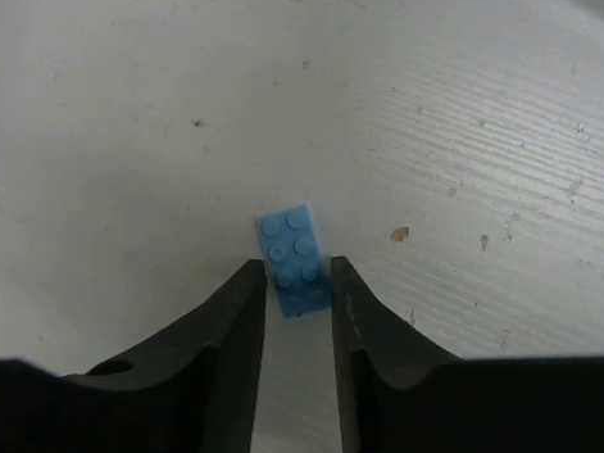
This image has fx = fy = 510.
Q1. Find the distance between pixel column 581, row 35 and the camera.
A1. Around 5.6 inches.

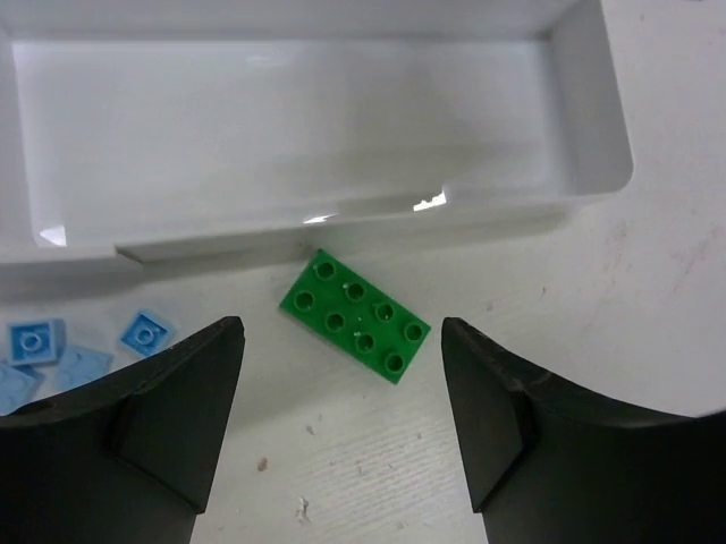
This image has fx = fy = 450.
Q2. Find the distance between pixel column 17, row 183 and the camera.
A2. Around 6.7 inches.

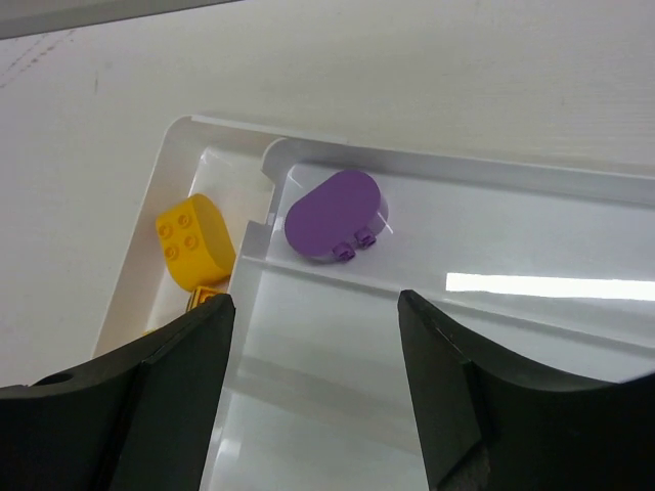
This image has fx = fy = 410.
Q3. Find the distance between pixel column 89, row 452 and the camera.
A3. Around 2.4 inches.

